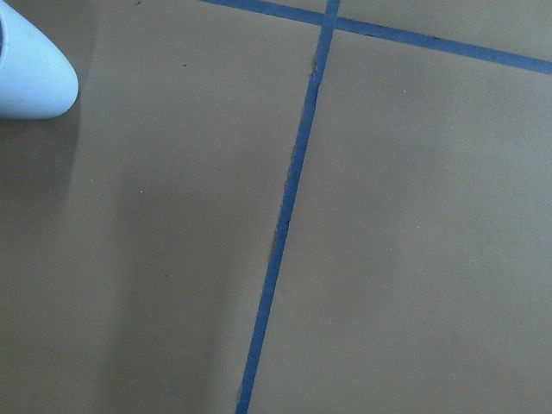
<question>please estimate depth for the point at (428, 386)
Give it in millimeters.</question>
<answer>approx. 334 millimetres</answer>
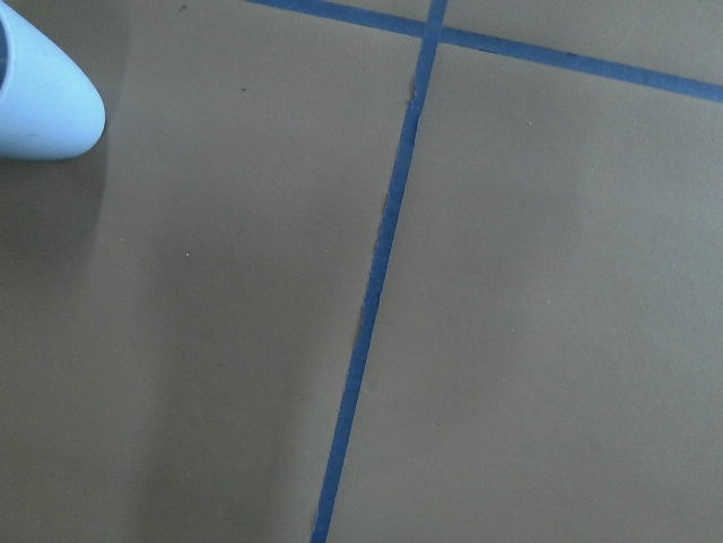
<question>please estimate depth for the point at (229, 352)
Give it in millimeters.</question>
<answer>approx. 339 millimetres</answer>
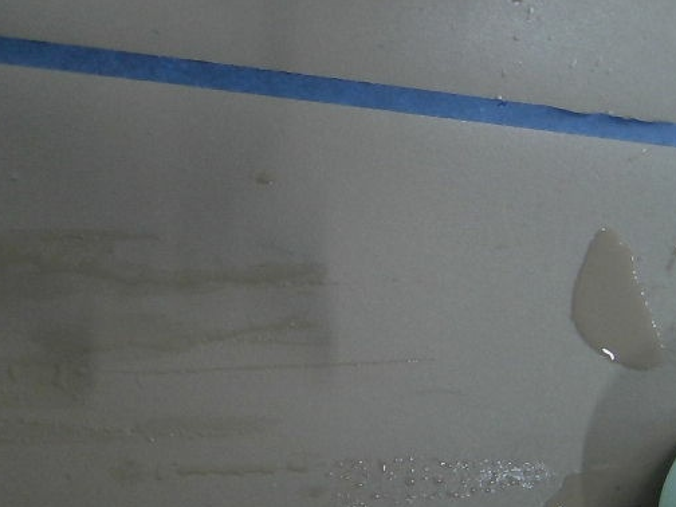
<question>please estimate depth for the point at (117, 99)
Give it in millimeters.</question>
<answer>approx. 231 millimetres</answer>
